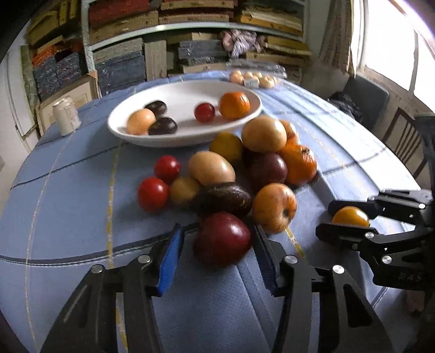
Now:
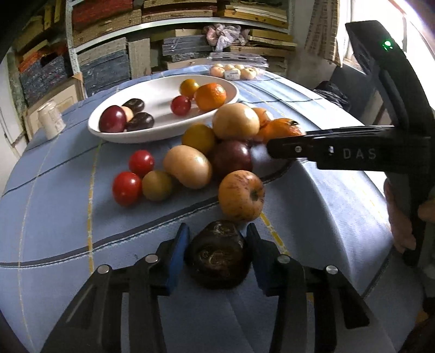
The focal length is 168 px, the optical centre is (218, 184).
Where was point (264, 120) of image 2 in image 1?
[288, 133]
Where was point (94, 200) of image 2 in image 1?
[114, 203]
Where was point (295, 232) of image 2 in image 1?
[316, 243]
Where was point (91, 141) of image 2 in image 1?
[110, 141]
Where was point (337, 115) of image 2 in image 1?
[354, 131]
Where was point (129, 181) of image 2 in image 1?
[156, 187]
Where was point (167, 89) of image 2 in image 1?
[189, 94]
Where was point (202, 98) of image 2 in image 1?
[227, 107]
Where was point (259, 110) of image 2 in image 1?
[285, 123]
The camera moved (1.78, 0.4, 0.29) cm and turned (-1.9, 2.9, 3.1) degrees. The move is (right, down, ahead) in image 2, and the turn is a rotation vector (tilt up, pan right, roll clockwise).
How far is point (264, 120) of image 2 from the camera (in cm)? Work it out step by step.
Same point in image 1: (288, 133)
Lens distortion: too large to triangulate
Estimated depth ≈ 17.6 cm
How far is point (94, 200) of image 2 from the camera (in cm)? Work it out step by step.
Same point in image 1: (114, 203)
Lens distortion: too large to triangulate
Estimated depth ≈ 14.3 cm
